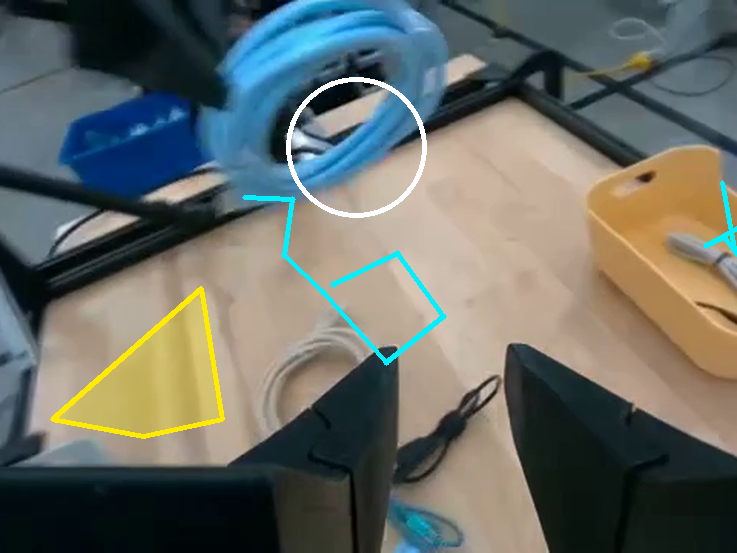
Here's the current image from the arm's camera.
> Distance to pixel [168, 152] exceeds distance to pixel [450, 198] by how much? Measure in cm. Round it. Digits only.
159
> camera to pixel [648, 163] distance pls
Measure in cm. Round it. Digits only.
46
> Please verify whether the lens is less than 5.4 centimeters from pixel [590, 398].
No.
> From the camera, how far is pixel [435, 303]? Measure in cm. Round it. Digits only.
51
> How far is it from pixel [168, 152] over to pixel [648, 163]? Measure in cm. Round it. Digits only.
212
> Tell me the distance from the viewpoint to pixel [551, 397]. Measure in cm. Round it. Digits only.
8
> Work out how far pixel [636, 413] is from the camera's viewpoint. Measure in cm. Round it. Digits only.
7
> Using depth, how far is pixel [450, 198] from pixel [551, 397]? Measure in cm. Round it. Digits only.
56
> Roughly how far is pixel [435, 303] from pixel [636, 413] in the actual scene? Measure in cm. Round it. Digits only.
44
